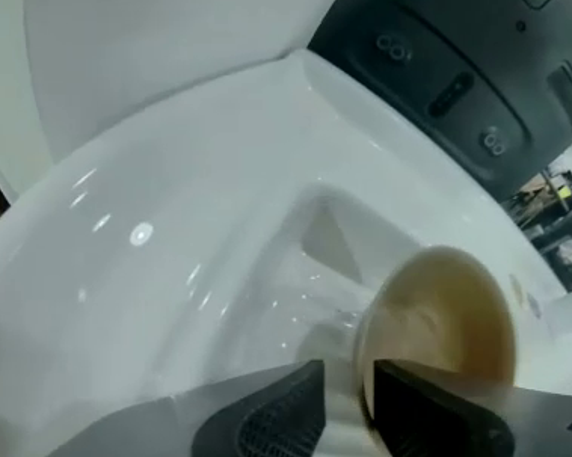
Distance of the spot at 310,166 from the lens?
approx. 128mm

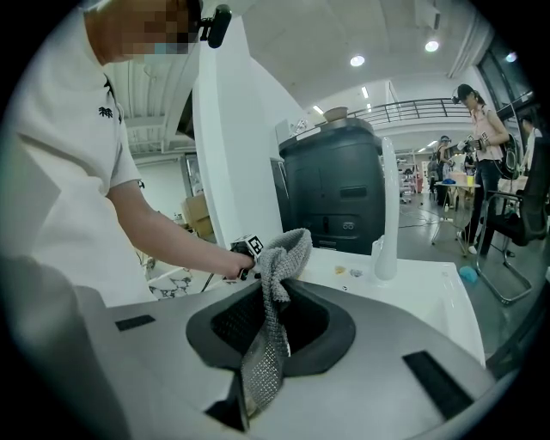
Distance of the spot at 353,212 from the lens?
approx. 556mm

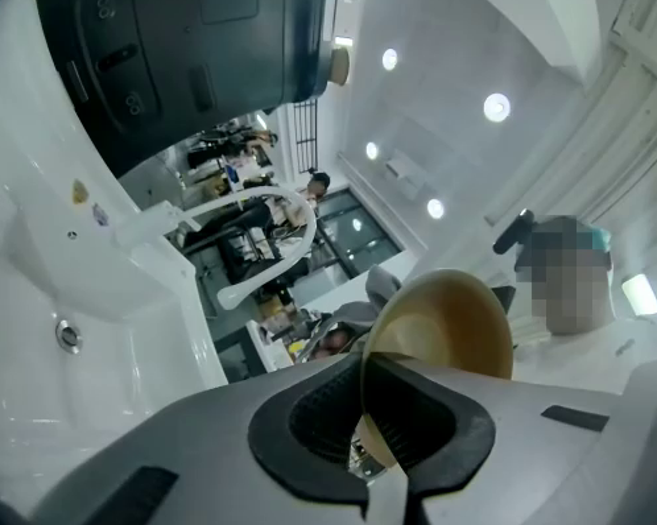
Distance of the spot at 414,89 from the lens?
approx. 3145mm

